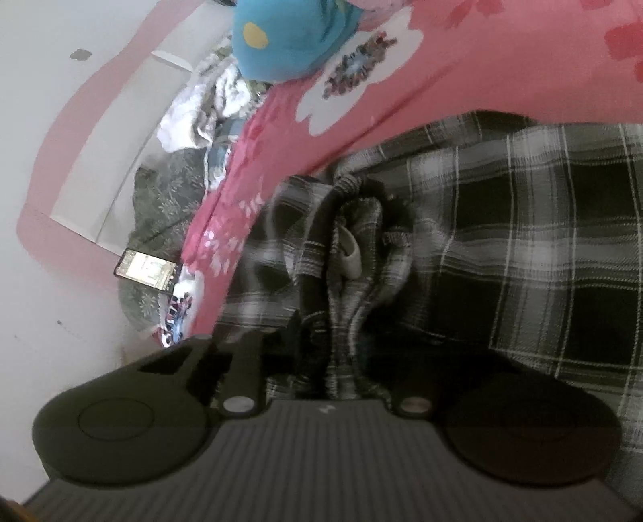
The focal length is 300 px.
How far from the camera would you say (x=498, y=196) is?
0.408ft

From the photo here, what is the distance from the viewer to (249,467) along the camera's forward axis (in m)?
0.038

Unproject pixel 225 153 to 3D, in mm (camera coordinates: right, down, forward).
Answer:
(-231, -213, 644)

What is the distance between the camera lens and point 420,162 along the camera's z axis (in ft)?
0.550

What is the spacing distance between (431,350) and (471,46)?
10.62 inches

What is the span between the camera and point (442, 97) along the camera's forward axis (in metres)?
0.210

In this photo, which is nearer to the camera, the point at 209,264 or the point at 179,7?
the point at 209,264

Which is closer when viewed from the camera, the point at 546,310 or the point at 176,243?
the point at 546,310

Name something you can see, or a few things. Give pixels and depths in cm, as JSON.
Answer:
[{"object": "phone", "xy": [147, 267], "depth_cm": 56.0}, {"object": "shirt", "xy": [523, 241], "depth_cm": 10.8}]

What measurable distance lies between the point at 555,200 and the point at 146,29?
1283 mm

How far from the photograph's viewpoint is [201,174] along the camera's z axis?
66.0 cm

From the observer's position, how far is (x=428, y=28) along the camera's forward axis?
0.275m

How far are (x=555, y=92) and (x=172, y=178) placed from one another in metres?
0.719

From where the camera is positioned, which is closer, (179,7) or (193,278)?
(193,278)

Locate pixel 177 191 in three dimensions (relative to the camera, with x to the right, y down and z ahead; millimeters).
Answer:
(-345, -126, 629)

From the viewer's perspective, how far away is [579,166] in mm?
94

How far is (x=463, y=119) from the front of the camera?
15.3 centimetres

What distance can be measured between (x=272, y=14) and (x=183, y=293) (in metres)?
0.479
